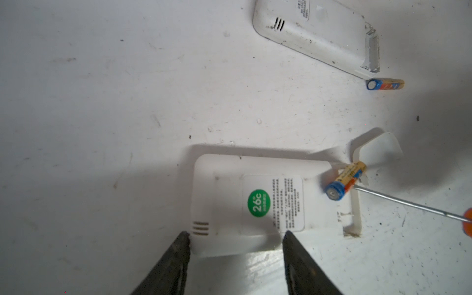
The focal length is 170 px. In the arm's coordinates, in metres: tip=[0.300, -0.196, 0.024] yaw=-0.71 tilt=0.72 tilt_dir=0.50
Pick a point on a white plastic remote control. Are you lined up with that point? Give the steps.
White plastic remote control: at (230, 194)
Spot straight below the gripper: (233, 239)
Error right in the picture ~ -0.003 m
Error up in the picture ~ 0.024 m
Picture right, in the arm's axes = (cos(yaw), sin(yaw)) = (cos(-0.71), sin(-0.71)) = (0.758, -0.652)
Picture up, in the arm's axes = (-sin(yaw), cos(yaw)) = (0.652, 0.758)
Move = error right * picture right + error up * picture up = -0.003 * (0.758, -0.652) + 0.024 * (0.652, 0.758) = (0.013, 0.020) m
Target = tip + move = (0.300, -0.196) + (0.013, 0.020) = (0.313, -0.176) m
Length of the move = sqrt(0.013**2 + 0.020**2) = 0.024 m
Lined up (within 0.02 m)? 0.024 >= 0.02, so no
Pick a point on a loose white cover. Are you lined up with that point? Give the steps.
Loose white cover: at (378, 150)
Spot straight below the gripper: (233, 239)
Error right in the picture ~ 0.142 m
Error up in the picture ~ 0.056 m
Picture right, in the arm's axes = (cos(yaw), sin(yaw)) = (cos(-0.71), sin(-0.71)) = (0.758, -0.652)
Picture up, in the arm's axes = (-sin(yaw), cos(yaw)) = (0.652, 0.758)
Move = error right * picture right + error up * picture up = 0.142 * (0.758, -0.652) + 0.056 * (0.652, 0.758) = (0.144, -0.050) m
Target = tip + move = (0.300, -0.196) + (0.144, -0.050) = (0.444, -0.246) m
Length of the move = sqrt(0.144**2 + (-0.050)**2) = 0.152 m
Lined up (within 0.02 m)? 0.152 >= 0.02, so no
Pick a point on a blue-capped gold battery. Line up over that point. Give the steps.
Blue-capped gold battery: at (345, 184)
Spot straight below the gripper: (233, 239)
Error right in the picture ~ 0.074 m
Error up in the picture ~ 0.028 m
Picture right, in the arm's axes = (cos(yaw), sin(yaw)) = (cos(-0.71), sin(-0.71)) = (0.758, -0.652)
Picture up, in the arm's axes = (-sin(yaw), cos(yaw)) = (0.652, 0.758)
Move = error right * picture right + error up * picture up = 0.074 * (0.758, -0.652) + 0.028 * (0.652, 0.758) = (0.074, -0.027) m
Target = tip + move = (0.300, -0.196) + (0.074, -0.027) = (0.374, -0.223) m
Length of the move = sqrt(0.074**2 + (-0.027)**2) = 0.079 m
Lined up before the move (within 0.02 m)? 0.079 >= 0.02, so no
